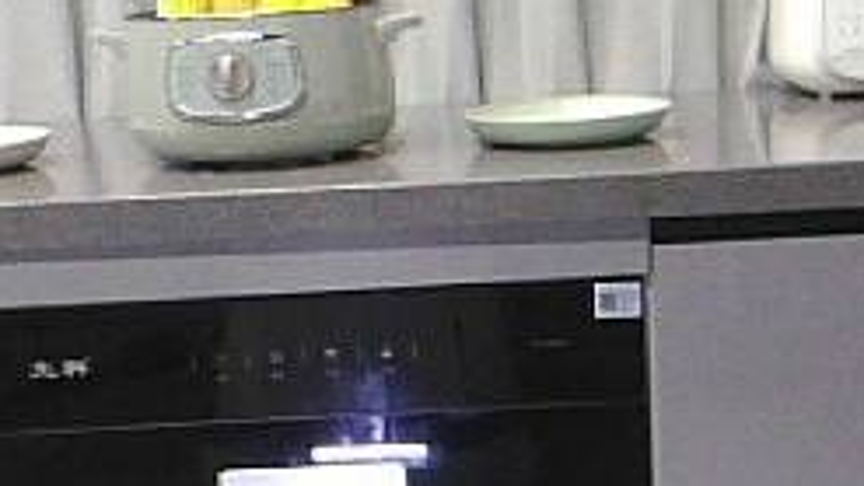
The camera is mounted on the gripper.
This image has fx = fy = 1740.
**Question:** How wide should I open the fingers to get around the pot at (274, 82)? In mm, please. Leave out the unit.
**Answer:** 127

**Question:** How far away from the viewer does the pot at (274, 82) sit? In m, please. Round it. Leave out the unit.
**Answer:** 1.48

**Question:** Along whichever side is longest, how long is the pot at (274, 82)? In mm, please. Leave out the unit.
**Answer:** 237

